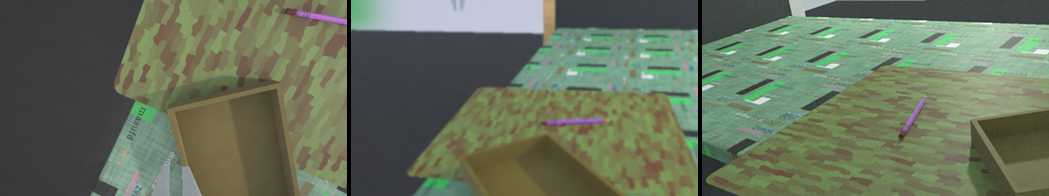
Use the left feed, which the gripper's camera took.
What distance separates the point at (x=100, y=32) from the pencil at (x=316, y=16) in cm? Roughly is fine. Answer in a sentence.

A string stretched from the point at (x=100, y=32) to the pencil at (x=316, y=16) would measure 103 cm.

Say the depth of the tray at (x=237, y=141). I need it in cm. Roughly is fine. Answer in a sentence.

Along the camera's viewing axis, the tray at (x=237, y=141) is 34 cm out.

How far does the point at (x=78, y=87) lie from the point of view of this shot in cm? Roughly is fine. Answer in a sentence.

The camera depth at the point at (x=78, y=87) is 120 cm.

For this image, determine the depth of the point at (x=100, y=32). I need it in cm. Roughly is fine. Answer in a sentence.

The depth of the point at (x=100, y=32) is 113 cm.

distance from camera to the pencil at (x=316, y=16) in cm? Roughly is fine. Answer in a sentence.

In this image, the depth of the pencil at (x=316, y=16) is roughly 29 cm.

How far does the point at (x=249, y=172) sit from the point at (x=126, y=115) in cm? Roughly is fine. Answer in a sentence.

Measured point to point, the point at (x=126, y=115) and the point at (x=249, y=172) are 94 cm apart.

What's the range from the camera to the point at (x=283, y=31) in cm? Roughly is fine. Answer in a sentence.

Along the camera's viewing axis, the point at (x=283, y=31) is 30 cm out.

